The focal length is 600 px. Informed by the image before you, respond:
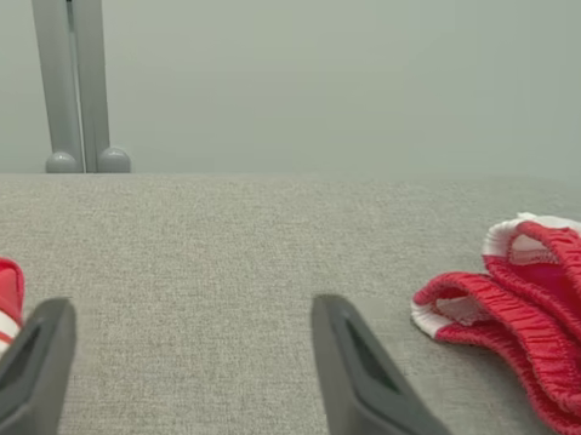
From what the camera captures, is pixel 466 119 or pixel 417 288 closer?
pixel 417 288

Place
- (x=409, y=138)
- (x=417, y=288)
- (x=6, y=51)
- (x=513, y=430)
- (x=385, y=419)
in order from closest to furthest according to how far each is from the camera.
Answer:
1. (x=385, y=419)
2. (x=513, y=430)
3. (x=417, y=288)
4. (x=6, y=51)
5. (x=409, y=138)

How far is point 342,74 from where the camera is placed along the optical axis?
0.733 metres

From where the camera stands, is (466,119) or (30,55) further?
(466,119)

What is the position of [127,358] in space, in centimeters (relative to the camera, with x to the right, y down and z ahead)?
(-6.5, 5.7, 23.0)

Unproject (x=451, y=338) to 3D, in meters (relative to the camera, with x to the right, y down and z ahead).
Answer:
(0.066, 0.052, 0.266)

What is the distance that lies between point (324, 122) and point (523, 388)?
1.763 feet

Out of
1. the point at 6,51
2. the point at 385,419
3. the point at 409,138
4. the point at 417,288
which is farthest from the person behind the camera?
the point at 409,138

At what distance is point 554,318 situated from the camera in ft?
0.792

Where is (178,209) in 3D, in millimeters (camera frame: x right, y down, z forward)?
(-65, -5, 346)

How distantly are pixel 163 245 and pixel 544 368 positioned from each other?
0.588 feet

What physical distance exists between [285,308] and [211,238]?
0.218 feet

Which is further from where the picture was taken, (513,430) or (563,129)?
(563,129)

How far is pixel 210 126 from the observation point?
2.400 feet

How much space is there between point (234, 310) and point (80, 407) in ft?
0.281

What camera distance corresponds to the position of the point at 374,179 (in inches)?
16.14

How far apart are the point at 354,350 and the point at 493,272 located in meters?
0.176

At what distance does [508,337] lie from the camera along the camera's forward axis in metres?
0.247

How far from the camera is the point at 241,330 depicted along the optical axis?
25.7 cm

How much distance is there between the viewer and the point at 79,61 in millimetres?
653

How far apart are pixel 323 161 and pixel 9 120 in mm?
388

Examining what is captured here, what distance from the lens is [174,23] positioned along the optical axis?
661 mm

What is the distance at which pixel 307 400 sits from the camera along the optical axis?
0.228 meters
